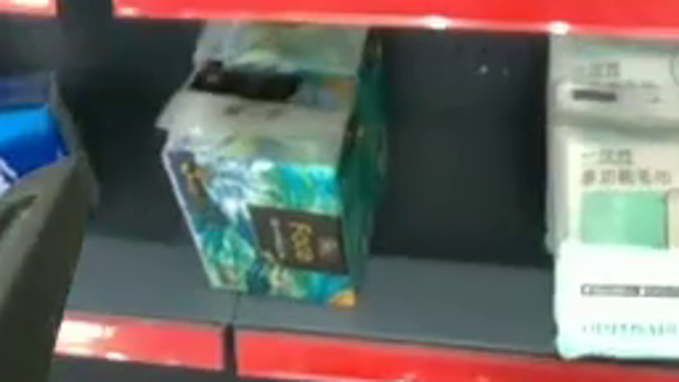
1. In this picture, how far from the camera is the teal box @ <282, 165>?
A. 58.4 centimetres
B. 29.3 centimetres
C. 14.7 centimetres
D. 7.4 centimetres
A. 58.4 centimetres
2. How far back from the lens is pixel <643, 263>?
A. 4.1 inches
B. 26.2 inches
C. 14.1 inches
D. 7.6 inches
B. 26.2 inches
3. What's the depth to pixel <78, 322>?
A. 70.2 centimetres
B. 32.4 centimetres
A. 70.2 centimetres
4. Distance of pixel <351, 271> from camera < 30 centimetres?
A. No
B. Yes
A. No
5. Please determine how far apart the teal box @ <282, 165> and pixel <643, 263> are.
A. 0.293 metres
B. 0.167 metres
A. 0.293 metres
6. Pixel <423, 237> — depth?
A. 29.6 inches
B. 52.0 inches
A. 29.6 inches
